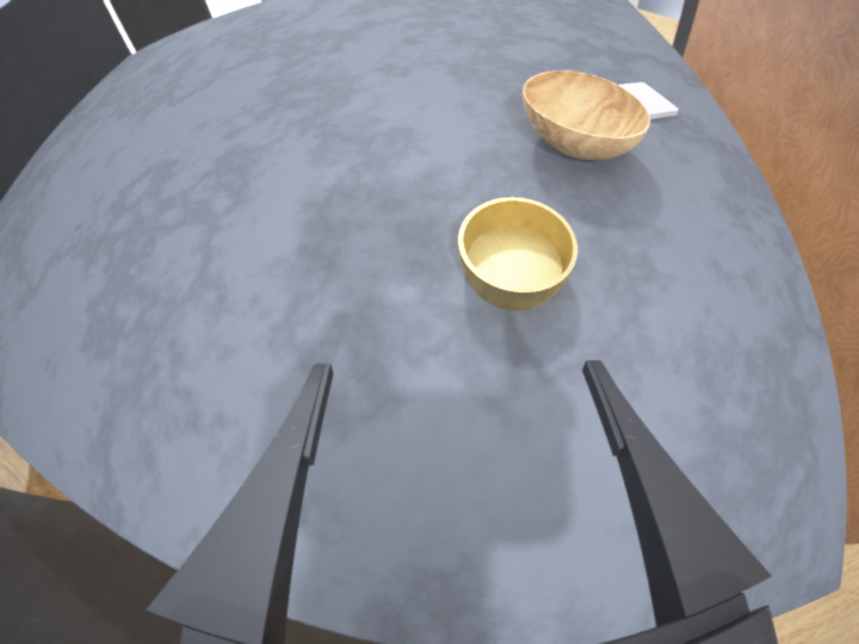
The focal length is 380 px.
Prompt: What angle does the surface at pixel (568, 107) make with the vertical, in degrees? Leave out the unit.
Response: 44

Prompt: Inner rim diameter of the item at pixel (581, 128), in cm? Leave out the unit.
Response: 10.0

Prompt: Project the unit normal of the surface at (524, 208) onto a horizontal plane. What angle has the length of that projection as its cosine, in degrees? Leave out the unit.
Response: 4

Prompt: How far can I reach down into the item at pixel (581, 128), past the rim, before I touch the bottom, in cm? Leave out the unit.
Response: 4.3

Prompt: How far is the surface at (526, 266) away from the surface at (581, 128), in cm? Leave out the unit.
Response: 17.1

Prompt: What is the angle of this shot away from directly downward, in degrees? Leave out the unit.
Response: 27

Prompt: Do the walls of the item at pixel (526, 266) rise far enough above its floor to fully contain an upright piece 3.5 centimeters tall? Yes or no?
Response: no

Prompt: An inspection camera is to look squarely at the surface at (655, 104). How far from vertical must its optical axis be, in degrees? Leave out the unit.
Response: 0

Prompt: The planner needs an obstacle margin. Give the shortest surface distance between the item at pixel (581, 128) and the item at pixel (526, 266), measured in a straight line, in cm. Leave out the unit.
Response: 6.5

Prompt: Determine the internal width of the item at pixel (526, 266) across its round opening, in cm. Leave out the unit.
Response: 6.3

